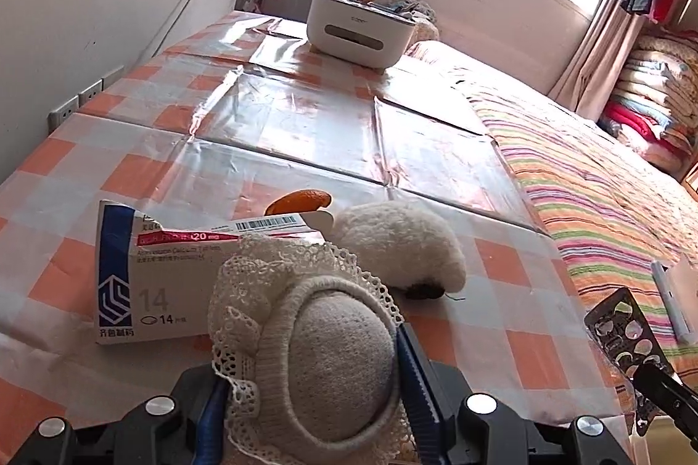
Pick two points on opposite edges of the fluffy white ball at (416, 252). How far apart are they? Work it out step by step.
True size ≈ 9.7 cm
Endpoints: (352, 206), (463, 287)
Apparent size = √((463 - 352)² + (287 - 206)²) = 137 px
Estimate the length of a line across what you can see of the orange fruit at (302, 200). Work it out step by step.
True size ≈ 4.4 cm
Endpoints: (269, 205), (331, 197)
Apparent size = √((331 - 269)² + (205 - 197)²) = 63 px
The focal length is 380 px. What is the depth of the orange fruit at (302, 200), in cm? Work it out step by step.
Depth = focal length · true size / apparent size = 380 · 4.4 / 63 = 26.5 cm
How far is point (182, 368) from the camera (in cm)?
18.5
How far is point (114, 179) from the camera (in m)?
0.275
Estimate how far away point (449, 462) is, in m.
0.062
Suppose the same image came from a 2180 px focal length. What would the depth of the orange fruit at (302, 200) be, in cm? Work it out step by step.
Depth = focal length · true size / apparent size = 2180 · 4.4 / 63 = 152.3 cm
